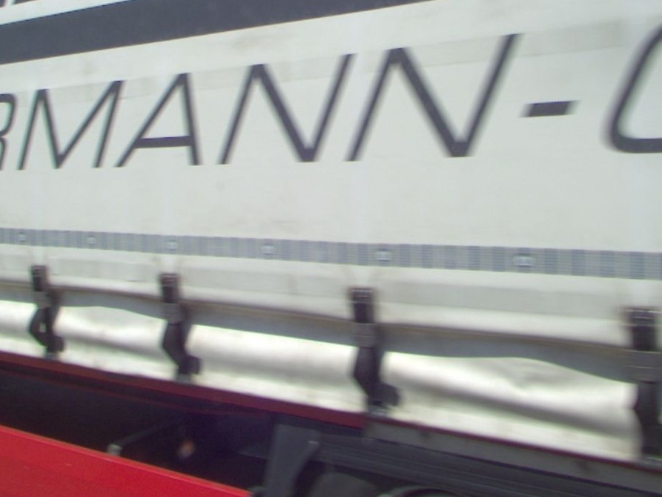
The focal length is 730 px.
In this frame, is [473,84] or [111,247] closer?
[473,84]

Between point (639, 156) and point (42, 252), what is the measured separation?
170 centimetres

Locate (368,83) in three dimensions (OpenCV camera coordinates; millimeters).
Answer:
(85, -370, 1671)

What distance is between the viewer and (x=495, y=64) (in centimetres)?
154

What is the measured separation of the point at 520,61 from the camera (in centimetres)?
151

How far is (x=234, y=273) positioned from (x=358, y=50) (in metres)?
0.65

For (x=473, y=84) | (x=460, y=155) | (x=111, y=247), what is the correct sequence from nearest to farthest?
(x=473, y=84) < (x=460, y=155) < (x=111, y=247)

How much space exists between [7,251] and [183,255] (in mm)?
747

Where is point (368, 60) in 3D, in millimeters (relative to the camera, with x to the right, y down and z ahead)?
(86, -417, 1651)

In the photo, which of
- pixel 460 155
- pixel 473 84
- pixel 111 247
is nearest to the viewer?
pixel 473 84

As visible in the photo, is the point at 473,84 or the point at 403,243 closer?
the point at 473,84

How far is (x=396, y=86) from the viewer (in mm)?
1639

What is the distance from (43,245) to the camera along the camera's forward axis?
2179 mm

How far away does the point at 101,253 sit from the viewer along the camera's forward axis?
6.85 feet

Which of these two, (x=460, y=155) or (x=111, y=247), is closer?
(x=460, y=155)

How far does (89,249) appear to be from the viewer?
2.12 metres

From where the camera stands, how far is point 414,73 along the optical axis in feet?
5.15

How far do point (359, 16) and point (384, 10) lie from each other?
0.07 metres

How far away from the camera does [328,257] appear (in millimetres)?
1720

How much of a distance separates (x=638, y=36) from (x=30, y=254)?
5.89 ft

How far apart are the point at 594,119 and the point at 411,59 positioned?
413 mm

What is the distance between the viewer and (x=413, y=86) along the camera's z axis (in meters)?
1.60

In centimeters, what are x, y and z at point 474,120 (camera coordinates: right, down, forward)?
(28, -25, 145)
